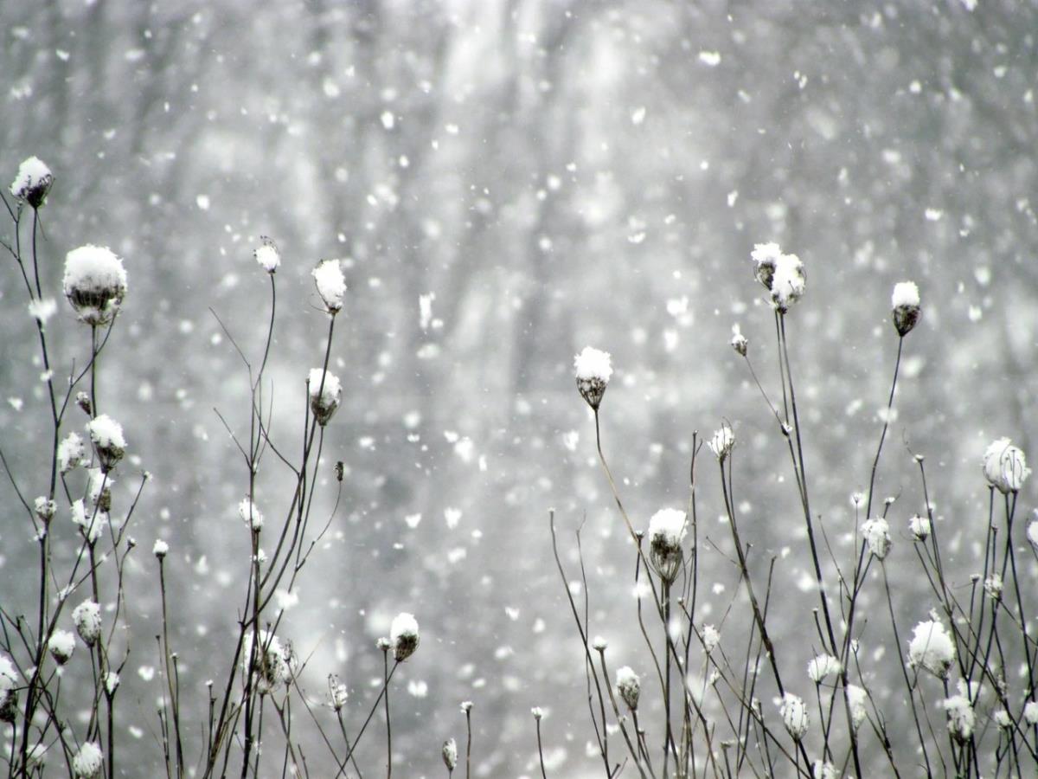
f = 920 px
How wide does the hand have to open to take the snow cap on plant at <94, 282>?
about 4.1 cm
